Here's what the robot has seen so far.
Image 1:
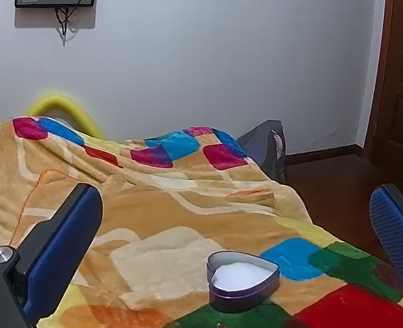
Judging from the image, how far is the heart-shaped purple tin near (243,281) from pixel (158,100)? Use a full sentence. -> The heart-shaped purple tin near (243,281) and pixel (158,100) sit about 1.356 meters from each other.
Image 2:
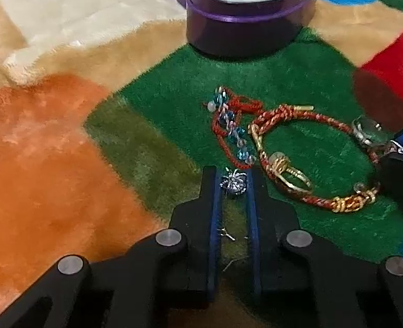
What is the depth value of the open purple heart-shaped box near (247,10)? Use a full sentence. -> The open purple heart-shaped box near (247,10) has a depth from the camera of 0.147 meters.
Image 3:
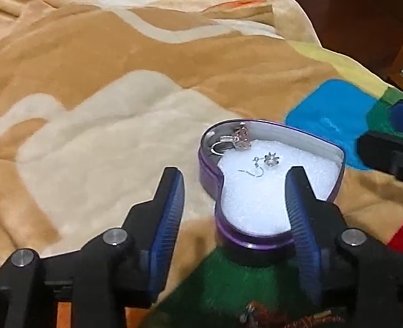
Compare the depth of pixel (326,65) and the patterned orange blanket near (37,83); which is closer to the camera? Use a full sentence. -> Of pixel (326,65) and the patterned orange blanket near (37,83), the camera is closer to the patterned orange blanket near (37,83).
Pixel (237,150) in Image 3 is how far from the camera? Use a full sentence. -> The z-distance from the camera to pixel (237,150) in Image 3 is 0.232 meters.
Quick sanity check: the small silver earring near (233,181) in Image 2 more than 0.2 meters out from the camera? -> no
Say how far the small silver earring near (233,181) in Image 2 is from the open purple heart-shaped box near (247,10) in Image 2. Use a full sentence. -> The segment joining the small silver earring near (233,181) in Image 2 and the open purple heart-shaped box near (247,10) in Image 2 has a length of 0.086 meters.
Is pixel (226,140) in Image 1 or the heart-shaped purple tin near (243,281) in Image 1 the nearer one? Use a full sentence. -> Looking at pixel (226,140) in Image 1 and the heart-shaped purple tin near (243,281) in Image 1, the camera sits closer to the heart-shaped purple tin near (243,281) in Image 1.
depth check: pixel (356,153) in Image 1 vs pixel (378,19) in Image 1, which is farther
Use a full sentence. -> Of the pair pixel (356,153) in Image 1 and pixel (378,19) in Image 1, the one farther out is pixel (356,153) in Image 1.
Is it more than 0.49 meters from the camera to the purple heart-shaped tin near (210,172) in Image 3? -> no
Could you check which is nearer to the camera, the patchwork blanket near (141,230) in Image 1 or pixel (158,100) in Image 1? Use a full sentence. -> Depth-wise, of the patchwork blanket near (141,230) in Image 1 and pixel (158,100) in Image 1, the nearer is the patchwork blanket near (141,230) in Image 1.
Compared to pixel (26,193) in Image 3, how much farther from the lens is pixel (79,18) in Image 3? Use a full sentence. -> Depth-wise, pixel (79,18) in Image 3 exceeds pixel (26,193) in Image 3 by 0.084 meters.
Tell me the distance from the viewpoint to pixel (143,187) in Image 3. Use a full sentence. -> Pixel (143,187) in Image 3 lies at roughly 0.230 meters from the camera.
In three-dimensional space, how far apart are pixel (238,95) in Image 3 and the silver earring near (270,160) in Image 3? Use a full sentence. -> Pixel (238,95) in Image 3 and the silver earring near (270,160) in Image 3 sit about 0.086 meters from each other.
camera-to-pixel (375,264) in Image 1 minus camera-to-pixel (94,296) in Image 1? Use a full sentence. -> The front-to-back separation from pixel (94,296) in Image 1 back to pixel (375,264) in Image 1 is 0.106 meters.
